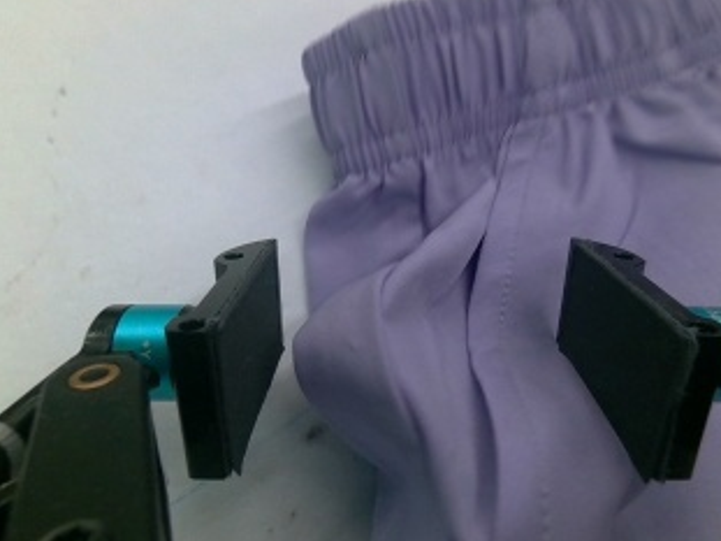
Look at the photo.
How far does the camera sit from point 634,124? 13.0 cm
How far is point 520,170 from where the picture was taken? 11.9 cm
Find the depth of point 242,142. 14.0 cm
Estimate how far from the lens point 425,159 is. 11.7 cm
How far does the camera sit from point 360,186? 11.1 cm
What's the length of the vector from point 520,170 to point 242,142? 7.4 cm
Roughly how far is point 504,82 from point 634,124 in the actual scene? 4.0 cm
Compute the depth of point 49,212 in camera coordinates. 12.6 cm
